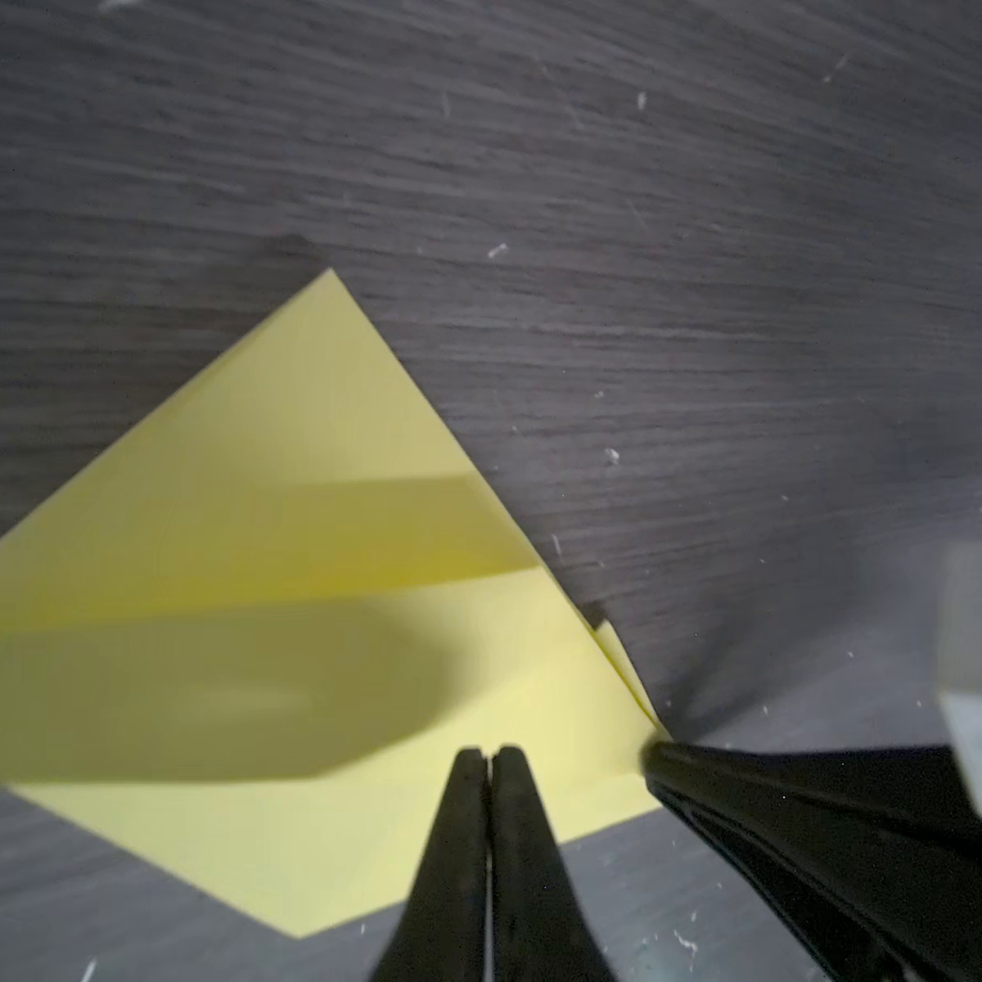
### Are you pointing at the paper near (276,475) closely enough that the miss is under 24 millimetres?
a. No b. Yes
a

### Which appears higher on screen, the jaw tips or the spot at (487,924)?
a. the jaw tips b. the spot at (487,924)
a

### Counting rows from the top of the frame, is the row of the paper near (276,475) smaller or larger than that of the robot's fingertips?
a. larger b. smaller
b

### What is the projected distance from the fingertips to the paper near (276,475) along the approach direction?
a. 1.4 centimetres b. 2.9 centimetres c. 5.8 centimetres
b

